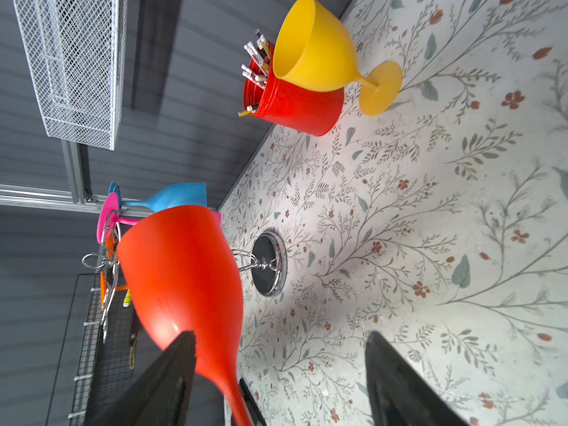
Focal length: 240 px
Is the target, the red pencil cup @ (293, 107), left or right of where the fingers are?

Right.

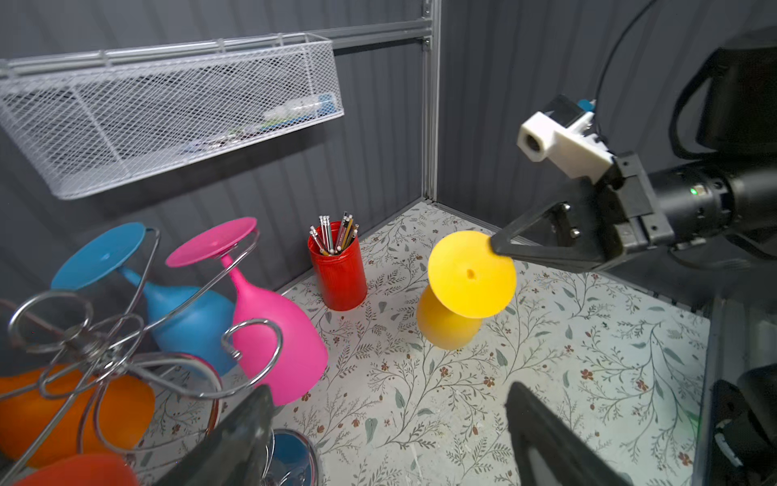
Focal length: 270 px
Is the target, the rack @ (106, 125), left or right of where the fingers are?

Left.

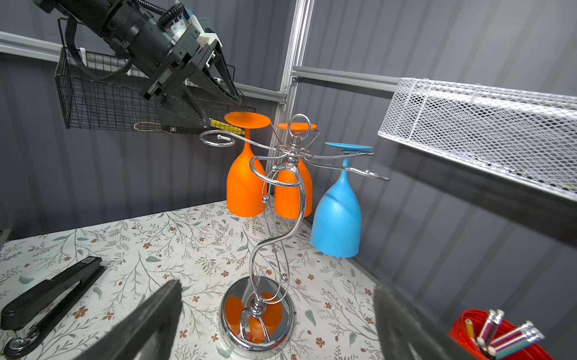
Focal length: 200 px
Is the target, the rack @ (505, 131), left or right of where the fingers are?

Right.

